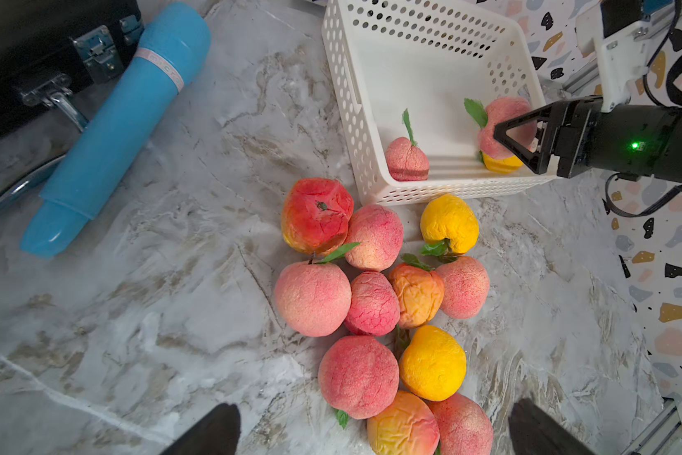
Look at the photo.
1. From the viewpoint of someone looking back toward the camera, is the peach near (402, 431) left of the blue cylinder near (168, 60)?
yes
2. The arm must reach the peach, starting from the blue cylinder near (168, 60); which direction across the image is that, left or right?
right
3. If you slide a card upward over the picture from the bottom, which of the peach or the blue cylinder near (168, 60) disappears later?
the blue cylinder
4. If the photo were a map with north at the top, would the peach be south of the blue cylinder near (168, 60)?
yes
